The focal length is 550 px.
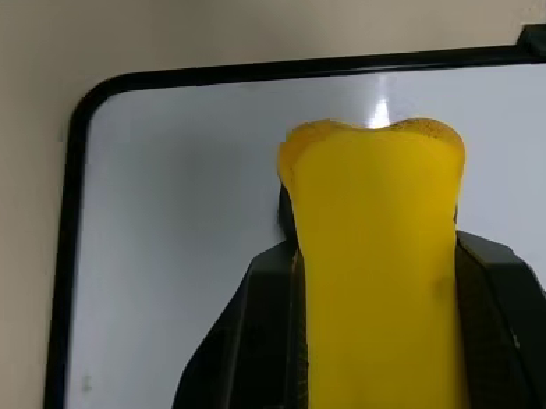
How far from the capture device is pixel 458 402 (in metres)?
0.080

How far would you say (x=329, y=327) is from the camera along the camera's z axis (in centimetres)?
8.5

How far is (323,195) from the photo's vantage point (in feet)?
0.300

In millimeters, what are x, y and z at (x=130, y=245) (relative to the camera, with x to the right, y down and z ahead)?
(-27, 8, 109)

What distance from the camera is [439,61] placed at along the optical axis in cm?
12.0

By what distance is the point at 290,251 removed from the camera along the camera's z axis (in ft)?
0.305

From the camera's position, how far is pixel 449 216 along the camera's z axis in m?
0.090

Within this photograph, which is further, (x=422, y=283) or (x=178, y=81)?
(x=178, y=81)

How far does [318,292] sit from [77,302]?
0.048m

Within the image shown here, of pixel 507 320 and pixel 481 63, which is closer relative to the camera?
pixel 507 320

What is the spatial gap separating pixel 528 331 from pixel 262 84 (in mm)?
77

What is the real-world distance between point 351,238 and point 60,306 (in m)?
0.058

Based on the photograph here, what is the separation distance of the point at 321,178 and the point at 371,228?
1.2 cm

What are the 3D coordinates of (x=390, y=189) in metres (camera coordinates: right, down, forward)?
(0.020, -0.002, 0.090)

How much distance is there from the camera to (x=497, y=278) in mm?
75

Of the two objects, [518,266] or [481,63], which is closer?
[518,266]

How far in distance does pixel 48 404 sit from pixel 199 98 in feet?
0.217

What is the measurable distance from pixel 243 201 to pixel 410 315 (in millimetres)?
42

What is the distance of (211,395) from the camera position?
0.064 metres

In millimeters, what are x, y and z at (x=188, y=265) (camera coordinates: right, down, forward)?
(-16, 12, 107)

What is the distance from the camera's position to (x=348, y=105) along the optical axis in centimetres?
11.8
